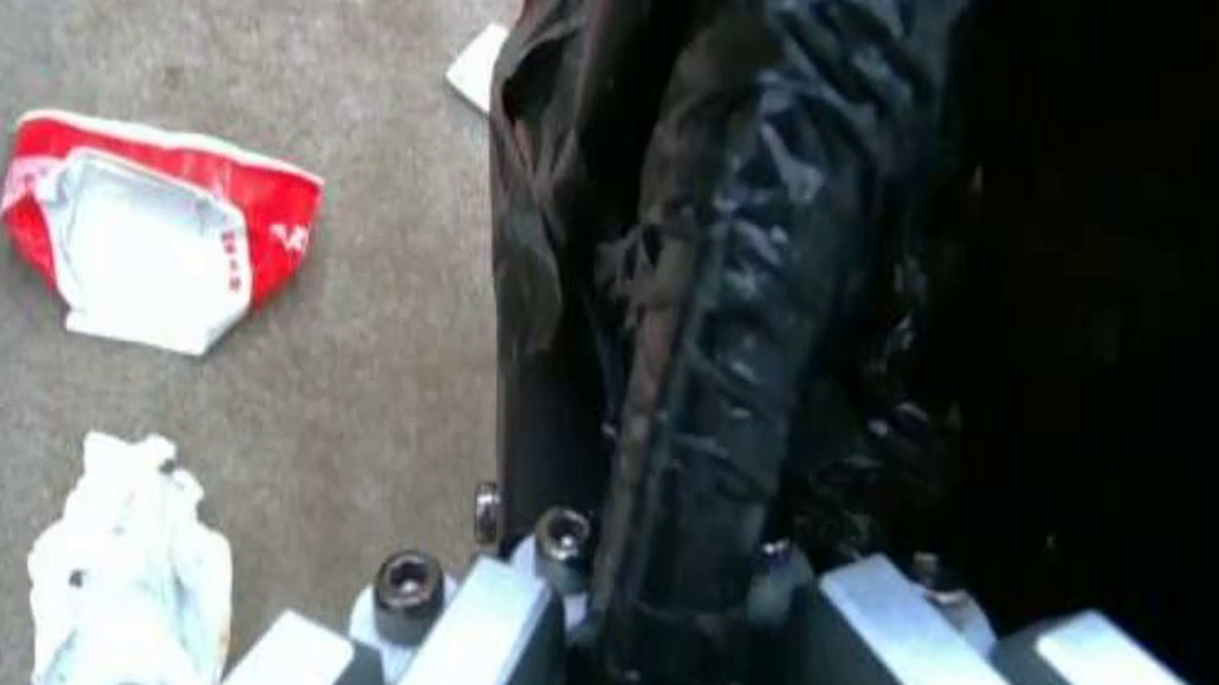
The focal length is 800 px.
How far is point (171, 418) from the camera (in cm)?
41.6
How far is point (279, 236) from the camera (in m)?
0.449
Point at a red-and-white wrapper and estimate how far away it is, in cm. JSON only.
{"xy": [153, 236], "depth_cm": 41.4}
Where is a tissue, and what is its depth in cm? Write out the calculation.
Location: (127, 576)
Edge pixels: (28, 576), (233, 573)
Apparent span = sqrt((233 - 28)**2 + (576 - 573)**2) = 205 px
Physical span ~ 9.1 cm
Depth = focal length * physical span / apparent span = 800 * 9.1 / 205 = 35.5 cm
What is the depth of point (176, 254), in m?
0.419
